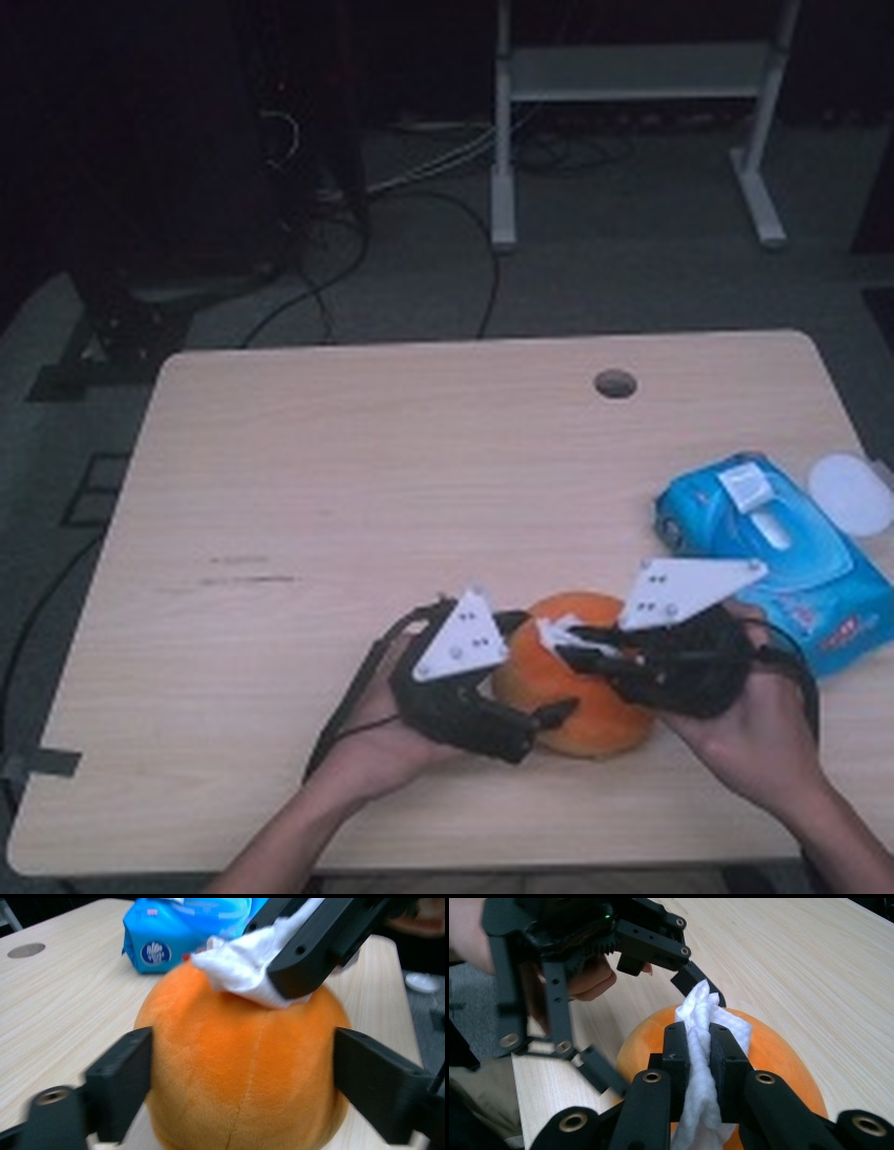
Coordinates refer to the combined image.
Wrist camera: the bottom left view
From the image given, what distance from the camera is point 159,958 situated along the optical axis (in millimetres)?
269

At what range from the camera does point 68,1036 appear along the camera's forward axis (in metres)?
0.220

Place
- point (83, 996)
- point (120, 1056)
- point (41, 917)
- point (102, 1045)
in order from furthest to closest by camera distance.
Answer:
point (41, 917)
point (83, 996)
point (102, 1045)
point (120, 1056)

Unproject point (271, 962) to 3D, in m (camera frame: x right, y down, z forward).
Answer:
(0.016, -0.020, 0.075)

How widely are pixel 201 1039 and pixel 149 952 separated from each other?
216mm

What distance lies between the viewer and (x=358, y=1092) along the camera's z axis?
7.5cm

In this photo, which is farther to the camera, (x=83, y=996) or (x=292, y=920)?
(x=83, y=996)

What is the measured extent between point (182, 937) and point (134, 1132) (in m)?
0.199

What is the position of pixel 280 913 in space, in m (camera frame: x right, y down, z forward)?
(0.023, -0.044, 0.091)

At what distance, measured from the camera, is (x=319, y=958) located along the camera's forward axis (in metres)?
0.075

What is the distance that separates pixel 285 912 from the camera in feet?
0.303

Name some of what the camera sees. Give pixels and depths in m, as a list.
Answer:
- ball (226, 1036): 0.085 m
- wipe (241, 966): 0.075 m

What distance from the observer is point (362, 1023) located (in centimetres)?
22.5

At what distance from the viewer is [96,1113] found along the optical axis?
61 millimetres

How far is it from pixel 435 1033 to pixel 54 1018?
1.432m

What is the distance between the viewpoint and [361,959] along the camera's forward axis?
1.026 ft

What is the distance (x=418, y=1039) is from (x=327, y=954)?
1.303 m

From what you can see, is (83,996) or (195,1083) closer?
(195,1083)
